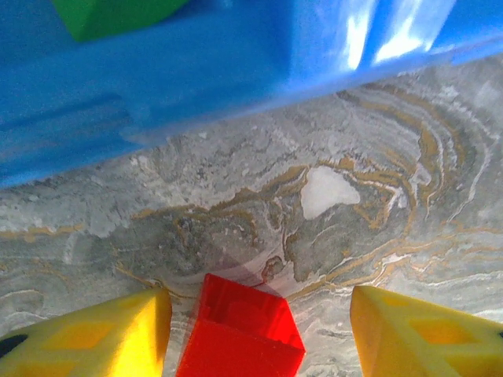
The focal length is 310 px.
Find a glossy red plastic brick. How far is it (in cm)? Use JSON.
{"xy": [236, 322], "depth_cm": 8.9}
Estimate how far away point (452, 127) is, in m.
0.11
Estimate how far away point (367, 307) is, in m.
0.08
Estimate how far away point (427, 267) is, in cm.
11.8
